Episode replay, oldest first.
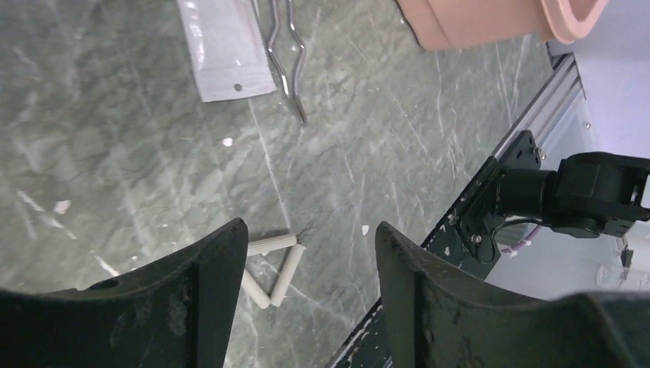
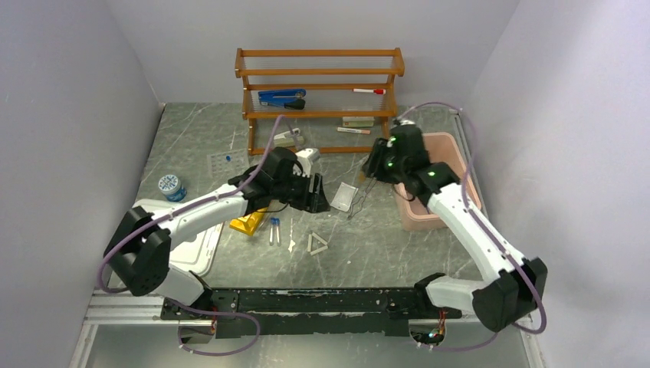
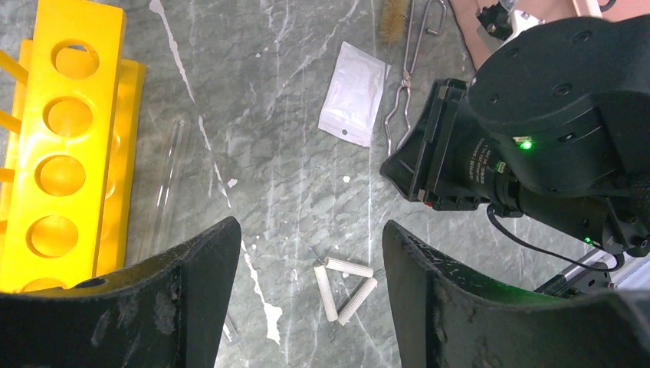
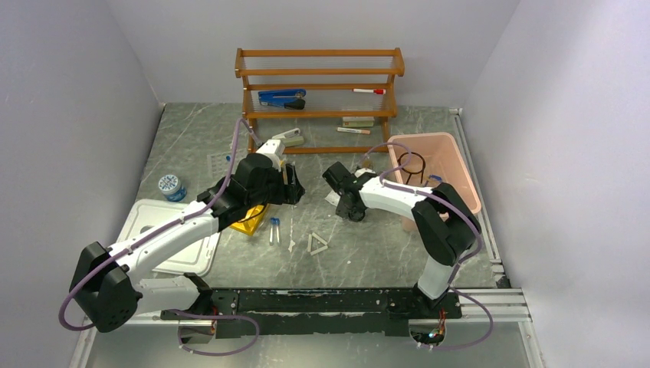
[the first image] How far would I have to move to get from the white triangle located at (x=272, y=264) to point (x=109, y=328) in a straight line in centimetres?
23.3 cm
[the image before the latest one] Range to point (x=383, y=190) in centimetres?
35.2 cm
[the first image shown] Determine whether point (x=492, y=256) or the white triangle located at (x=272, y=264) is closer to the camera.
The white triangle located at (x=272, y=264)
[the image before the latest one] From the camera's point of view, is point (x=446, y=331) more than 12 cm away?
No
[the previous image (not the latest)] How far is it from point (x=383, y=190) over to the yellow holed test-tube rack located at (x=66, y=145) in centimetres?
26.9 cm
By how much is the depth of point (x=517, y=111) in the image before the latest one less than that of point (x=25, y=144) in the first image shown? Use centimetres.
5.9 cm
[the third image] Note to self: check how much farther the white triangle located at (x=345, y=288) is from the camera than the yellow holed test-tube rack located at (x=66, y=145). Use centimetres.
15.6 cm
